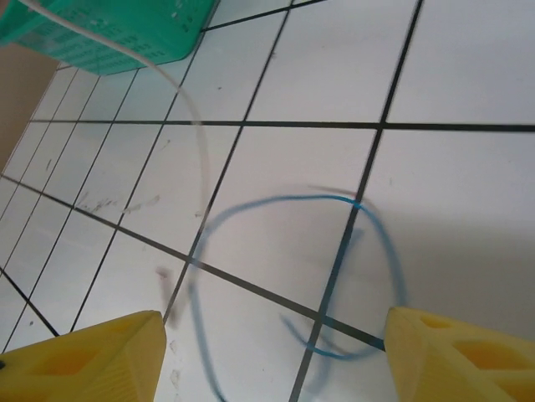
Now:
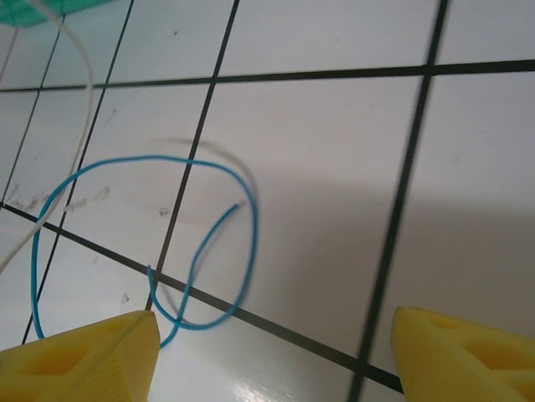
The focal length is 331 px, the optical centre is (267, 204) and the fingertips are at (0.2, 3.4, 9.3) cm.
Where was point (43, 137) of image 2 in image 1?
[111, 158]
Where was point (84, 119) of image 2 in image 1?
[146, 146]
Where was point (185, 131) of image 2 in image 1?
[219, 159]
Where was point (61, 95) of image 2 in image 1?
[129, 127]
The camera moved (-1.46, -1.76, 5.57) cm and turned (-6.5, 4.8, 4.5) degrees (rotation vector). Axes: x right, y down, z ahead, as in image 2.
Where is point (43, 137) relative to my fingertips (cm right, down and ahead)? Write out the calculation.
Same point in image 1: (111, 158)
Lens distortion: small
Without the rotation = (111, 158) rotated by (6.5, -4.8, -4.5) degrees = (67, 130)
Parallax in x = 67 - 43 = 24 px
Pixels from centre = 67 - 267 = -200 px
Depth = (focal length * move right - pixels from centre * move ahead) / parallax = (331 * (-1.46) - (-200) * 5.57) / 24 = (-483.26 - (-1114)) / 24 = 630.74 / 24 = 26.3 cm
Right of the camera = (x - centre x) * depth / focal length = (43 - 267) * 26.3 / 331 = -17.8 cm
Down from the camera = (y - centre y) * depth / focal length = (137 - 204) * 26.3 / 331 = -5.3 cm
Offset = (right, down, depth) - fingertips = (-17.8, -5.3, 26.3) - (0.2, 3.4, 9.3) = (-18.0, -8.7, 17.0) cm
Is that point where the fingertips would close? no
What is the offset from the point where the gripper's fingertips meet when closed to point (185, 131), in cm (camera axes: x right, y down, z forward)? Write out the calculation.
Same point in image 1: (219, 159)
Lens distortion: small
Without the rotation = (219, 159) rotated by (6.5, -4.8, -4.5) degrees = (184, 124)
Parallax in y = 124 - 131 = -7 px, too small to triangulate
Depth ~ 16.8 cm
Right of the camera = (x - centre x) * depth / focal length = (185 - 267) * 16.8 / 331 = -4.2 cm
Down from the camera = (y - centre y) * depth / focal length = (131 - 204) * 16.8 / 331 = -3.7 cm
Offset = (right, down, depth) - fingertips = (-4.2, -3.7, 16.8) - (0.2, 3.4, 9.3) = (-4.4, -7.1, 7.5) cm
Is that point where the fingertips would close? no
